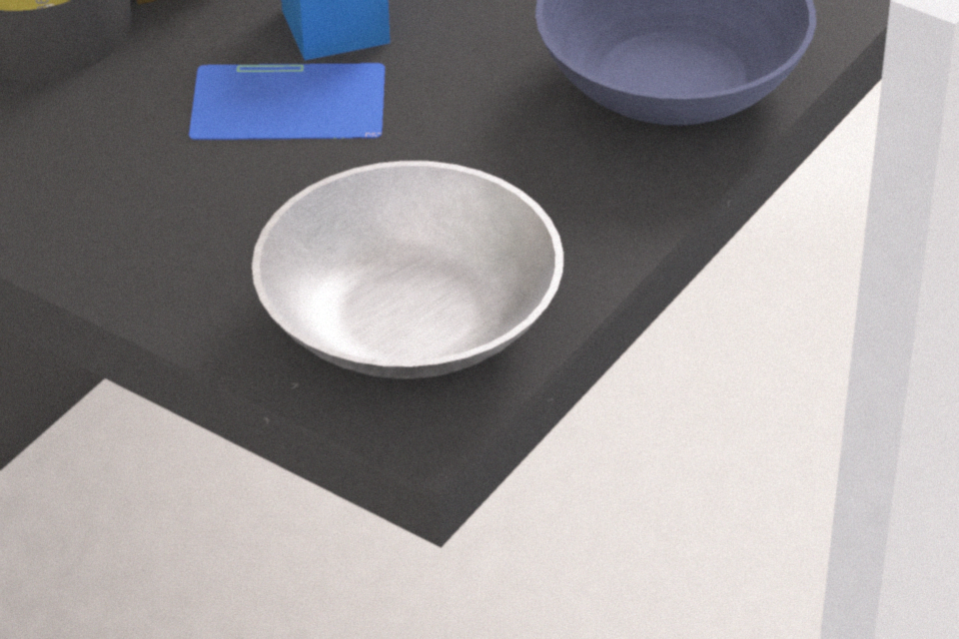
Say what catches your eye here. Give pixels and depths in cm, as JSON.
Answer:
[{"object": "bowl", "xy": [408, 268], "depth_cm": 112.2}]

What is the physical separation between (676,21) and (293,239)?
0.240 m

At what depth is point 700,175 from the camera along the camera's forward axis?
1.171 meters

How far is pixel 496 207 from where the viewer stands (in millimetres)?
1119

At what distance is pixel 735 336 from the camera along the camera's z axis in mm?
2424

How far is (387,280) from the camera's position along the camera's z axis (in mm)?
1117

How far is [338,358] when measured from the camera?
1.044 m

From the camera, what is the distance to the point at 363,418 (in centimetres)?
106.2

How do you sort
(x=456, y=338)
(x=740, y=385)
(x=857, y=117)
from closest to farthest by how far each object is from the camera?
(x=456, y=338) → (x=740, y=385) → (x=857, y=117)

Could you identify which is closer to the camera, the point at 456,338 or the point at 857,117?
the point at 456,338

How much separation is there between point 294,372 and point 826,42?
0.322m

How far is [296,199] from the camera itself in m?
1.112

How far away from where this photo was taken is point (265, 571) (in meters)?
2.221

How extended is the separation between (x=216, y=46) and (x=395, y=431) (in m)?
0.270

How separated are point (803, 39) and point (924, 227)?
16.13 inches

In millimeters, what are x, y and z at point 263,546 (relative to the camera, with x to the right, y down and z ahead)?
(-181, 191, 2242)

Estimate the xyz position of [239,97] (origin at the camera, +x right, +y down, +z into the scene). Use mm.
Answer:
(-109, -101, 1215)

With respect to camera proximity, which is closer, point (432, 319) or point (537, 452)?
point (432, 319)
